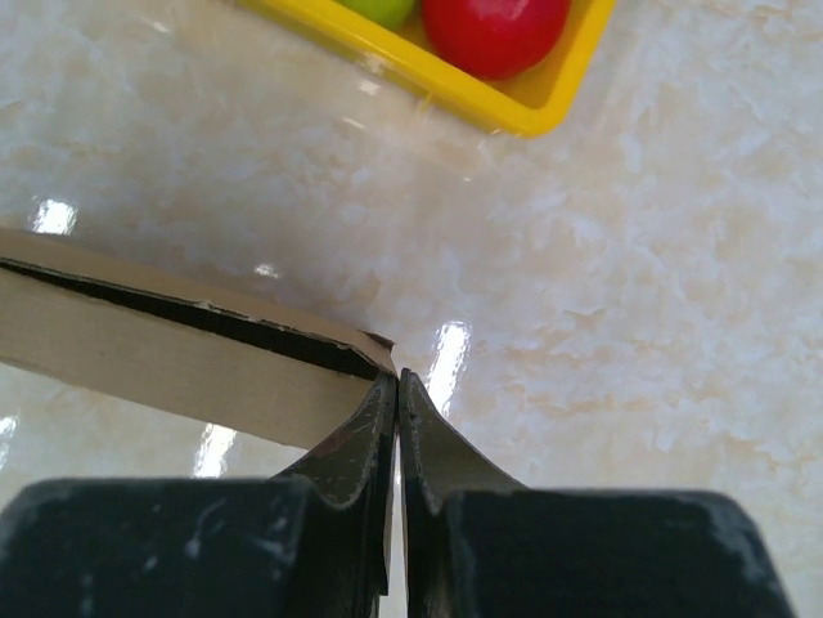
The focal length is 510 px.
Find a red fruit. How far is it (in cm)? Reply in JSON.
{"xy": [493, 39], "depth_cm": 24.0}
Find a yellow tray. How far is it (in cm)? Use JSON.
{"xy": [527, 103], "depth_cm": 25.9}
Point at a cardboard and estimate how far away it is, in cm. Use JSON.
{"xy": [138, 334], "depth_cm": 15.8}
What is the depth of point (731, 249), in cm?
33.1
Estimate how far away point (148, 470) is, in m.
0.286
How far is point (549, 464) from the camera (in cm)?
32.2
